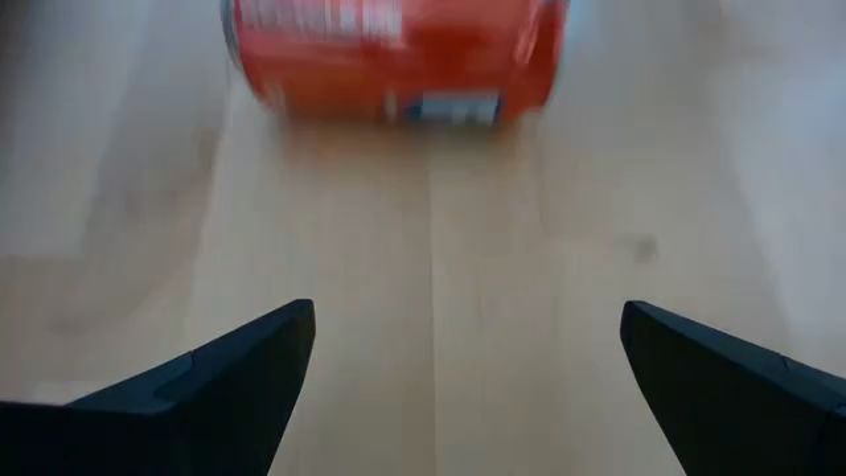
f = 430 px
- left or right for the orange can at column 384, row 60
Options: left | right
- left
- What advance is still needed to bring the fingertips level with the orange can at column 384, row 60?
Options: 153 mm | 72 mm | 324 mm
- 72 mm
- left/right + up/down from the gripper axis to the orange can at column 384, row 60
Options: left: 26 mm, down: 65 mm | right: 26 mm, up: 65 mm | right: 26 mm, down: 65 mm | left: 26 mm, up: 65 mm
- left: 26 mm, up: 65 mm
